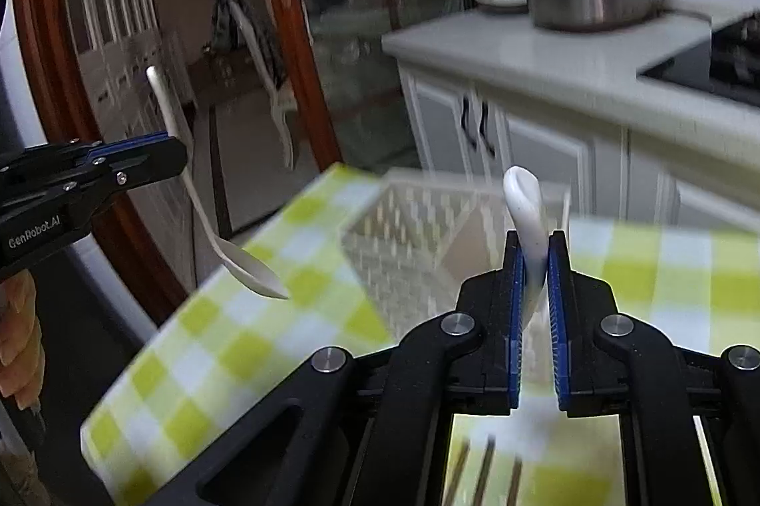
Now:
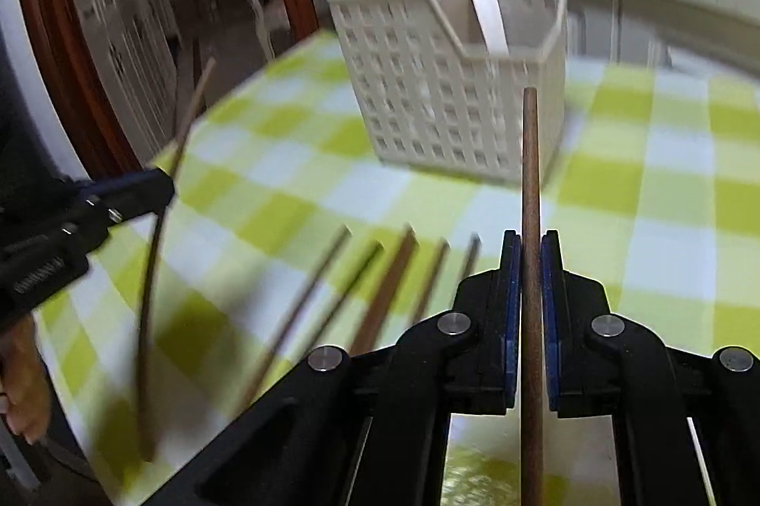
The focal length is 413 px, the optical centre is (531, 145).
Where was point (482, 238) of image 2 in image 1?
[500, 433]
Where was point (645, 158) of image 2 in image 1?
hidden
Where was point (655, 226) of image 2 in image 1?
hidden
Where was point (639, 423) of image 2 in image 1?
on the gripper
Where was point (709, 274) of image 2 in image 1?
hidden
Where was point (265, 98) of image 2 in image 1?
[287, 250]
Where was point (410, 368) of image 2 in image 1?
on the gripper
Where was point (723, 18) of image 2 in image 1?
[730, 161]
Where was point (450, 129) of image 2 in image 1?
hidden
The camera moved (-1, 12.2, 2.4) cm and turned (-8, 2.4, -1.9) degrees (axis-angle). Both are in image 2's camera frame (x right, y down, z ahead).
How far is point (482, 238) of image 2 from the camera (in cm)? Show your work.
Same point in image 1: (500, 433)
Lens distortion: too large to triangulate
Depth ≈ 26.1 cm
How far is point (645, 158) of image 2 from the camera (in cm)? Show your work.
Same point in image 1: hidden, so can't triangulate
Depth ≈ 32.0 cm
